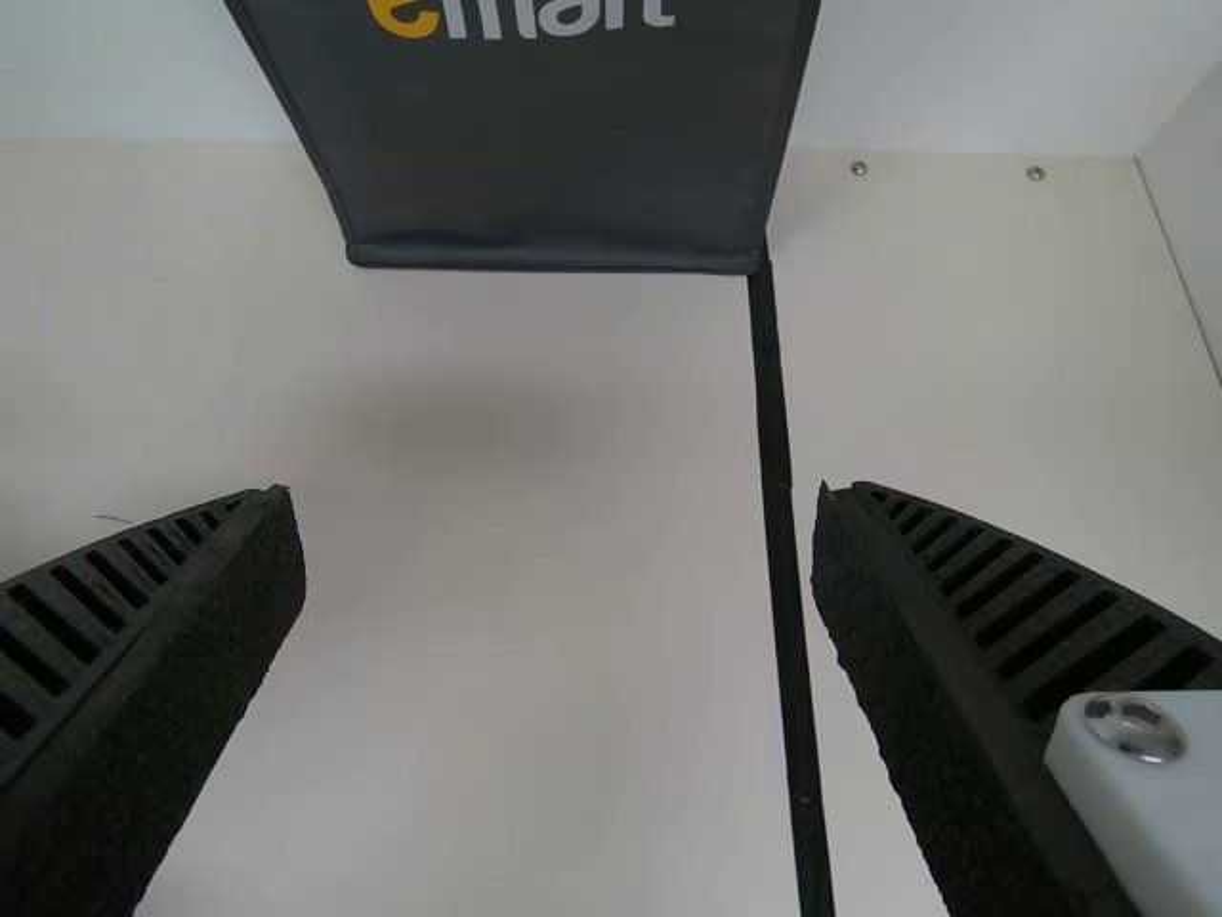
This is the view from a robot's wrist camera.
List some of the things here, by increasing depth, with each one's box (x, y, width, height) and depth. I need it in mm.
black strap: [748, 252, 86, 665]; 389 mm
black emart bag: [227, 0, 590, 273]; 433 mm

